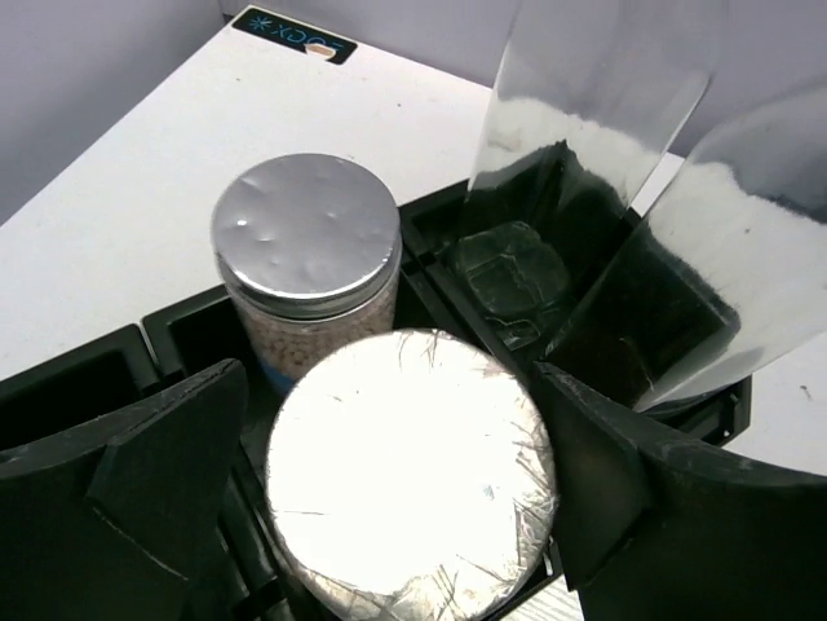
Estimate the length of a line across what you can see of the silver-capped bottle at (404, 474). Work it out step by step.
Real size ≈ 6.0 cm
Edge pixels: (265, 474), (554, 474)
Apparent size = 554 − 265 = 289 px
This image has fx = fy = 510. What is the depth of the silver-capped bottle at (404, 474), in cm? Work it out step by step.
Distance from the camera = focal length × real size ÷ apparent size = 510 × 6.0 ÷ 289 = 10.6 cm
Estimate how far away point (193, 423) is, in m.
0.11
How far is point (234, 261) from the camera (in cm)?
14.6
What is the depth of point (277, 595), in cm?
16.7
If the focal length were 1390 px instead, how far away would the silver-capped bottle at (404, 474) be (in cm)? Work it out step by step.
Distance from the camera = focal length × real size ÷ apparent size = 1390 × 6.0 ÷ 289 = 28.9 cm
